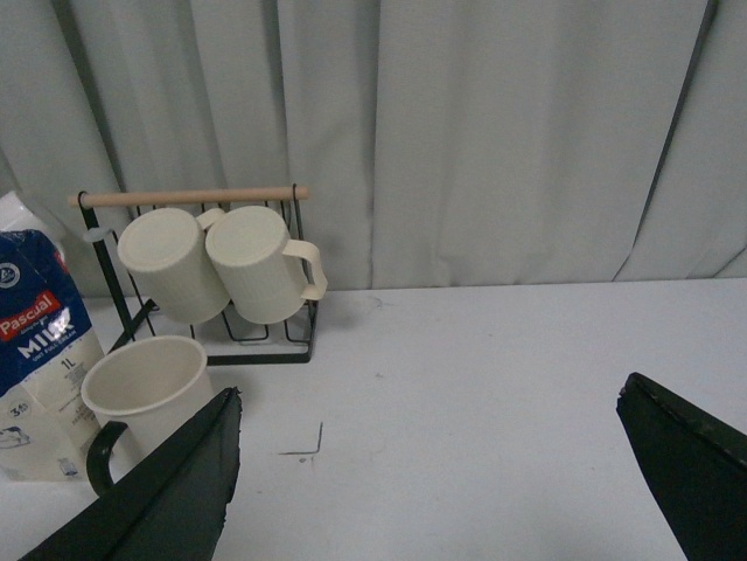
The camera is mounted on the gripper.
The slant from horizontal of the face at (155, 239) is 26 degrees.
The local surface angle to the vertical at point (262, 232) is 64 degrees.
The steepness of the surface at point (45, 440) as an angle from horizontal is 81 degrees.
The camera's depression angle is 30 degrees.
